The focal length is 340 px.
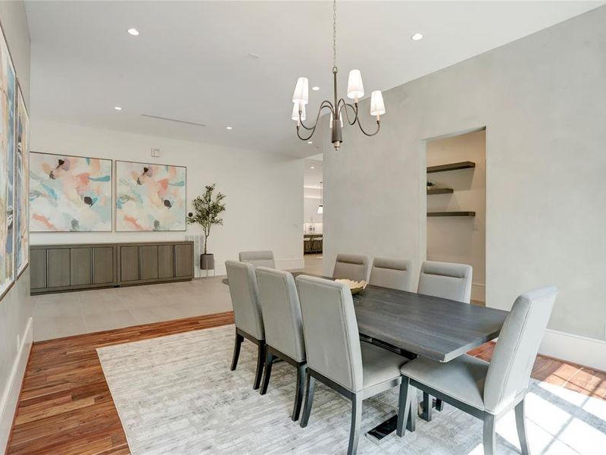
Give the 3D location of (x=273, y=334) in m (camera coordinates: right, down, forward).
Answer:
(-0.21, 0.75, 2.42)

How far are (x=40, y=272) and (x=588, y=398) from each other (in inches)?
287

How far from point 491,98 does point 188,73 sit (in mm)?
3470

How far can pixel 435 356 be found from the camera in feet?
5.14

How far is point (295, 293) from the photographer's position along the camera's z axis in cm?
220

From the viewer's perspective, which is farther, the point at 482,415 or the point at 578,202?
the point at 578,202

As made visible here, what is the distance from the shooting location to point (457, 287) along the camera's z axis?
2.65 m

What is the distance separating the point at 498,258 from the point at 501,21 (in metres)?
2.30

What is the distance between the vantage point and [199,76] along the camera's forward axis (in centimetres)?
417

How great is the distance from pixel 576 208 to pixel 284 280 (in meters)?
2.86

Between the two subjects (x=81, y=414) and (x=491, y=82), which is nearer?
(x=81, y=414)

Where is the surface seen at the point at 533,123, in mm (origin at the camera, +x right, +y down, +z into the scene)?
(2301, -1032, 3460)

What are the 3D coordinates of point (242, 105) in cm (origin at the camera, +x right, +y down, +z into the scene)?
(-91, -185, 520)

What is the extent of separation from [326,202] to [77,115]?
14.5ft

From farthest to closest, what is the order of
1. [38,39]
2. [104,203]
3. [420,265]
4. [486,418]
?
[104,203] > [420,265] > [38,39] > [486,418]

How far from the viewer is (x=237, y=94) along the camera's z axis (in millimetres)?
4764

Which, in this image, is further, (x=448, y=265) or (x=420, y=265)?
(x=420, y=265)

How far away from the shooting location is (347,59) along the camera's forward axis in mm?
3763

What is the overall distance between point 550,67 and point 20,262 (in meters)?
4.94

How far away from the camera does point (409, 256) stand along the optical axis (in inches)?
181

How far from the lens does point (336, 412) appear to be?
2297 millimetres

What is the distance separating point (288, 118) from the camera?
588 cm

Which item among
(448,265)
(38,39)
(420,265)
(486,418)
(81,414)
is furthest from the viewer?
(420,265)
